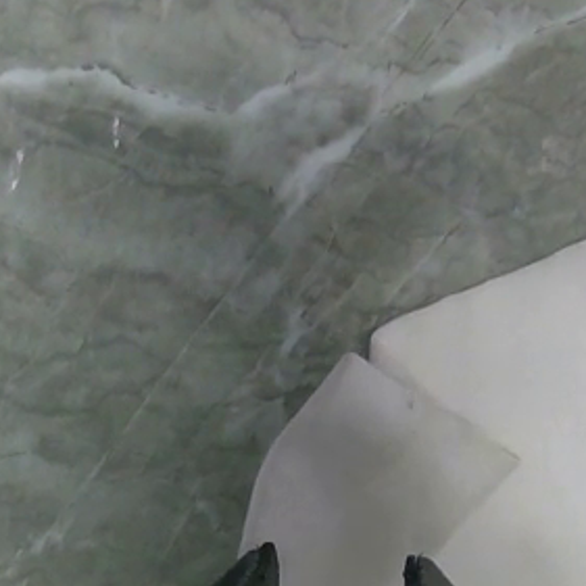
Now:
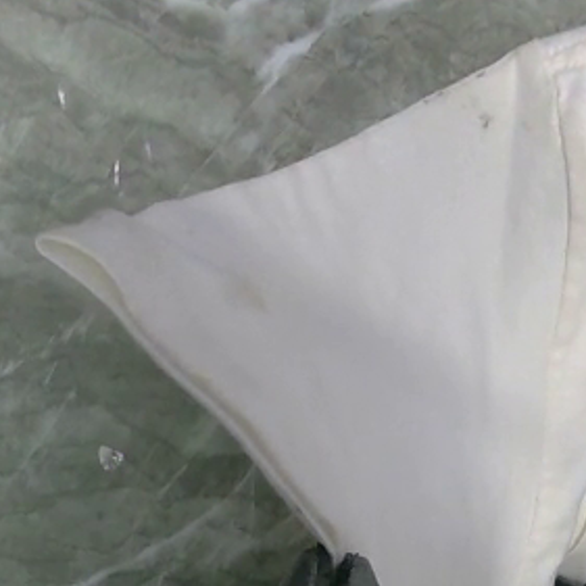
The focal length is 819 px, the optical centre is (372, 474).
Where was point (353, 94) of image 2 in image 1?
[409, 206]
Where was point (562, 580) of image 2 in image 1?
out of view
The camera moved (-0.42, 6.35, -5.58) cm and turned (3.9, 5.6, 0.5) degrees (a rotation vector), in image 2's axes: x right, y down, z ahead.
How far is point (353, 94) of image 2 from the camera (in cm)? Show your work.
In image 1: (409, 206)
Lens distortion: small
Without the rotation = (409, 206) rotated by (-3.9, -5.6, -0.5) degrees = (327, 266)
Disparity in y = 266 − 94 = 172 px
Pixels from centre = 266 − 474 = -208 px
Depth = (focal length × move down − pixels from centre × move ahead) ÷ disparity = (819 × 6.35 − (-208) × (-5.58)) ÷ 172 = (5200.65 − 1160.64) ÷ 172 = 4040.01 ÷ 172 = 23.5 cm
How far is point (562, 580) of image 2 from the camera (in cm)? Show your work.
In image 1: out of view, so can't triangulate
Depth by eye ≈ 28.8 cm
